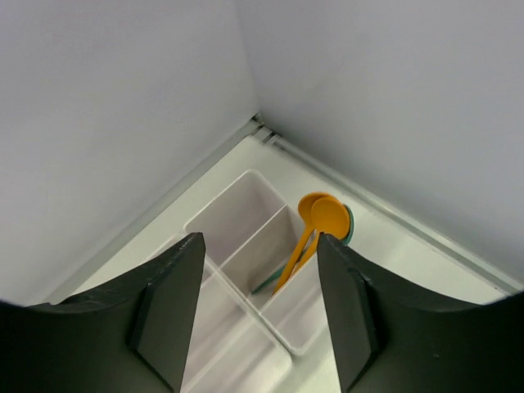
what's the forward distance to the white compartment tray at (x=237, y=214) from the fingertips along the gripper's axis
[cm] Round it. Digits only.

14

